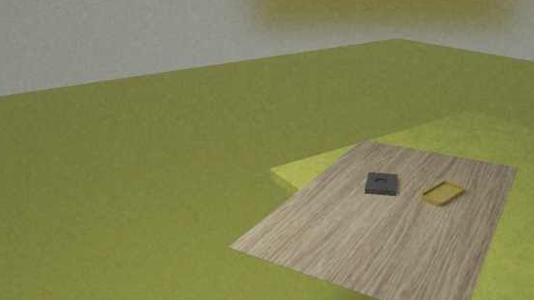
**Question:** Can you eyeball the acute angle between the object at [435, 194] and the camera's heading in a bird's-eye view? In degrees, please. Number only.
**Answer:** 53

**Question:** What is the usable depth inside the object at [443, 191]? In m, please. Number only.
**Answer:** 0.008

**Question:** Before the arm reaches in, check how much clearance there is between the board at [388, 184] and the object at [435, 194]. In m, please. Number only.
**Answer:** 0.052

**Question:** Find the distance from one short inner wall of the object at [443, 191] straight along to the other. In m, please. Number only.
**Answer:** 0.093

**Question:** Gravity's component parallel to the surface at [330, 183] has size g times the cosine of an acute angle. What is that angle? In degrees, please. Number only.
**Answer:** 90

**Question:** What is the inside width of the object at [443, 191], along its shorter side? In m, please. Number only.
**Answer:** 0.049

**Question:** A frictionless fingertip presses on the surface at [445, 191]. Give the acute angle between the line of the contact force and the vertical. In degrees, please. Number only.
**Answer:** 1

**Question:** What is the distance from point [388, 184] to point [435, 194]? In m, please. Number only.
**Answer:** 0.101

